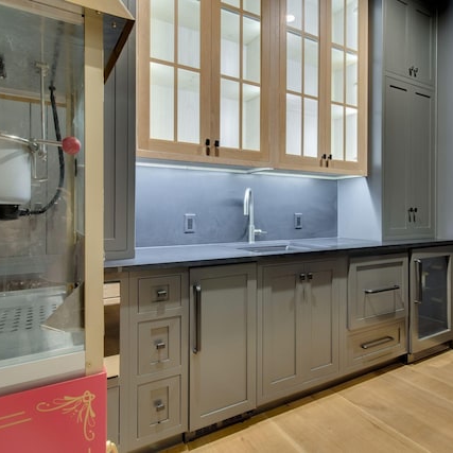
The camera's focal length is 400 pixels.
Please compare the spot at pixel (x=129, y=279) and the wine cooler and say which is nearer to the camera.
The spot at pixel (x=129, y=279)

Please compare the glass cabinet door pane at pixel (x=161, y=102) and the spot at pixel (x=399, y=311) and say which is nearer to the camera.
The glass cabinet door pane at pixel (x=161, y=102)

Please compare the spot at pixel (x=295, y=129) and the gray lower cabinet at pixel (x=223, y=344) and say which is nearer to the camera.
The gray lower cabinet at pixel (x=223, y=344)

